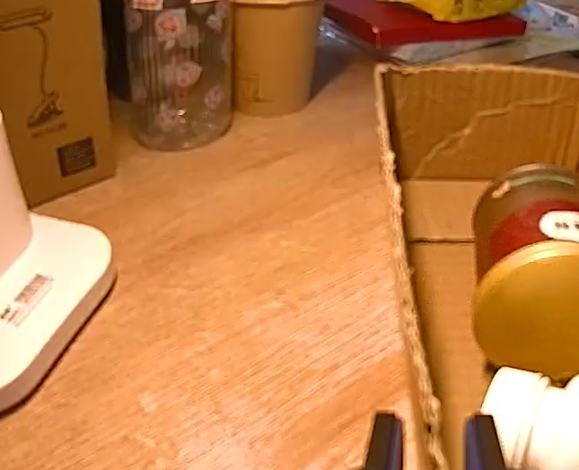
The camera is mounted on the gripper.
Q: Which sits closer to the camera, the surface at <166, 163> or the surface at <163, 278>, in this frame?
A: surface at <163, 278>
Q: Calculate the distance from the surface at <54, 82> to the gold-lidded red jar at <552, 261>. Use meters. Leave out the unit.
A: 0.25
